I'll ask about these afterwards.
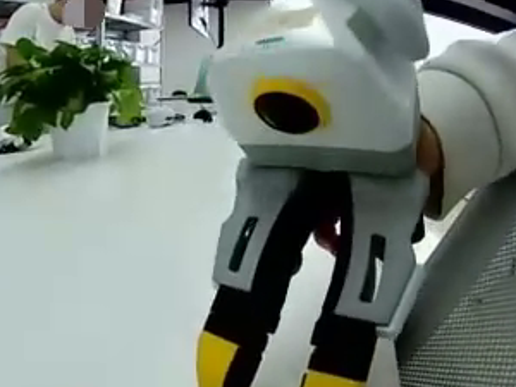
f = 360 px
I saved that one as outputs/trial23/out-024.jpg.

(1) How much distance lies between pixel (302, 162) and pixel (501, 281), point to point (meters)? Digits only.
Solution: 0.153
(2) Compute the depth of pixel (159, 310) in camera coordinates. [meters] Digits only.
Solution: 0.236
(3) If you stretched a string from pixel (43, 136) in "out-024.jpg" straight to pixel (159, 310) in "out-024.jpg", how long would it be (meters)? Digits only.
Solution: 1.260
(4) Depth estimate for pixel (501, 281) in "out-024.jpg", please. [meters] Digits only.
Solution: 0.190
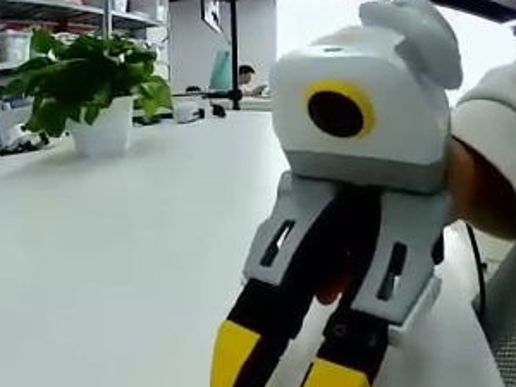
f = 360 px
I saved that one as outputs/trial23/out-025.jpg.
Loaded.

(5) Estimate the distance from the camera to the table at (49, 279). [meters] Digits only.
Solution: 0.252
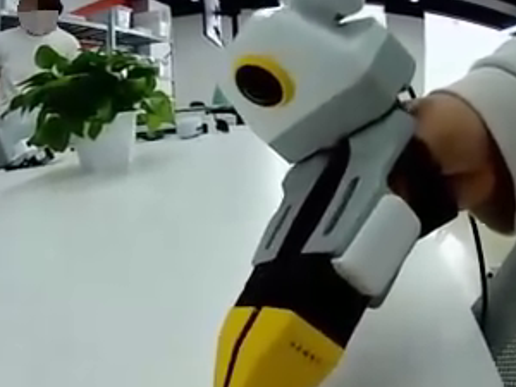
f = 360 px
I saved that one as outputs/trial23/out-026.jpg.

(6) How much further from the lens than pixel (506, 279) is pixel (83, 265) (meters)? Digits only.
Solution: 0.069
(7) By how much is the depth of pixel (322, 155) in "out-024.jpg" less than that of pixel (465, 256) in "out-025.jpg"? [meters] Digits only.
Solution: 0.180
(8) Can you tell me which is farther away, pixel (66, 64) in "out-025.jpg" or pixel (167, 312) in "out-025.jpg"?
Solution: pixel (66, 64) in "out-025.jpg"
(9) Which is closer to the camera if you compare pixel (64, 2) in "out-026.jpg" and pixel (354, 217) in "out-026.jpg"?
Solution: pixel (354, 217) in "out-026.jpg"
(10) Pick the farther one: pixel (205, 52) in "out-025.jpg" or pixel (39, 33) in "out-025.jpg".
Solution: pixel (205, 52) in "out-025.jpg"
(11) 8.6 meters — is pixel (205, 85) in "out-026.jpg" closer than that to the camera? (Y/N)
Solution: Y
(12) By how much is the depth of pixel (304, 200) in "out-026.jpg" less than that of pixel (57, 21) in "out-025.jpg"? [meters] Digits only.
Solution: 2.672
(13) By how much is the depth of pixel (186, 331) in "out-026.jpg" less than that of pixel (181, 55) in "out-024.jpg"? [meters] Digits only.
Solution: 5.180
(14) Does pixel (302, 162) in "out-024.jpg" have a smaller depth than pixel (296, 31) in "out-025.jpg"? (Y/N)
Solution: Y
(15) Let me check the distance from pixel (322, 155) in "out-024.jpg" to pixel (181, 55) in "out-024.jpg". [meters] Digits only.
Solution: 5.807
